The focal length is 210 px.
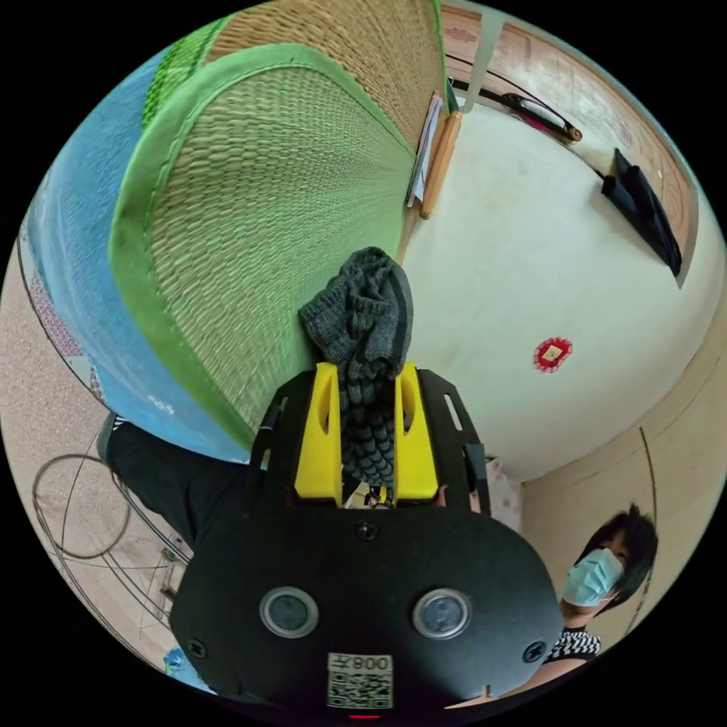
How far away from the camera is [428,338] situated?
124.6 centimetres

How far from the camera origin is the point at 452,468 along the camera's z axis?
6.8cm

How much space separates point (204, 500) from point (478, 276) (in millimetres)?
1206

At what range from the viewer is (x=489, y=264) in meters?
0.823

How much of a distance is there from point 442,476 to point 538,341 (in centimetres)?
137.7

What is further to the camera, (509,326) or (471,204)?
(509,326)

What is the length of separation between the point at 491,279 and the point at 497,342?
0.399 m

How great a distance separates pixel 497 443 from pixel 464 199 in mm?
2066

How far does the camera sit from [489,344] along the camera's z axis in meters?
1.141

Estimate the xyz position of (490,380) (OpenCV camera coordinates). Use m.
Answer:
(0.847, 0.061, 1.330)

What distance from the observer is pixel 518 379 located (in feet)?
4.085

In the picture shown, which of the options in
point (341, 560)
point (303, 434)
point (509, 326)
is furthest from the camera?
point (509, 326)

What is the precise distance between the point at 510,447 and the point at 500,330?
1478mm

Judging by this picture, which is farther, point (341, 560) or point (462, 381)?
point (462, 381)

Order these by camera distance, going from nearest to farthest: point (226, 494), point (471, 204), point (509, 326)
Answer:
point (226, 494)
point (471, 204)
point (509, 326)

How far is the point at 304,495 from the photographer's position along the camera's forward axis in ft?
0.203

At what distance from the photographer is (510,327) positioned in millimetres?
1014

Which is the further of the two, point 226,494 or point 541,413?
point 541,413

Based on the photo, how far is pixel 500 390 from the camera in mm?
1363

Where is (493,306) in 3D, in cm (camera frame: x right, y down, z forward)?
(65.4, -34.0, 96.7)

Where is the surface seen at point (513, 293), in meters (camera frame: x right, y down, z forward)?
(0.727, -0.391, 0.878)

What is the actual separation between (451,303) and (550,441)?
1824mm

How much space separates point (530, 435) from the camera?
1.617 m
